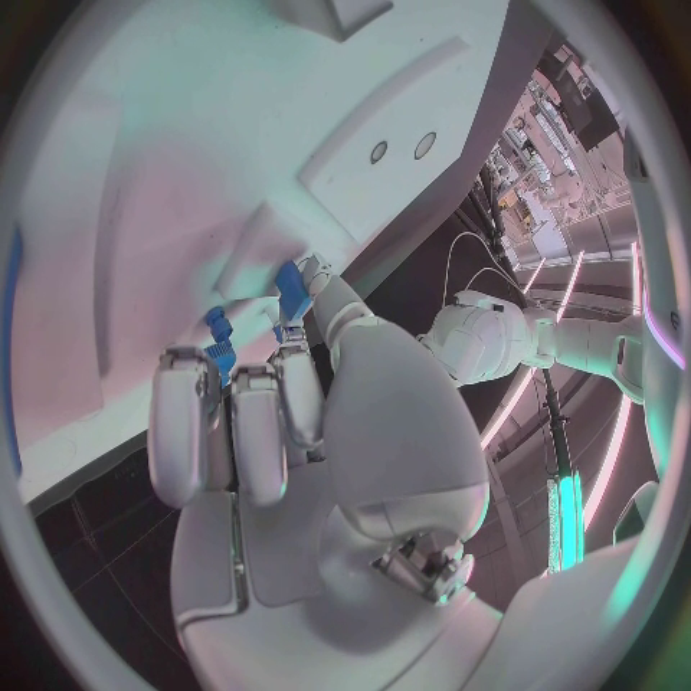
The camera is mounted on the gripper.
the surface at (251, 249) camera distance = 8.8 cm
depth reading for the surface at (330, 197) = 9.7 cm
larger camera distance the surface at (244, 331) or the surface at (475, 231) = The surface at (475, 231)
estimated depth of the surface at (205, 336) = 12.2 cm
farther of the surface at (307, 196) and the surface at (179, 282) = The surface at (307, 196)
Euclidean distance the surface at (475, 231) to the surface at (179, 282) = 76.0 cm
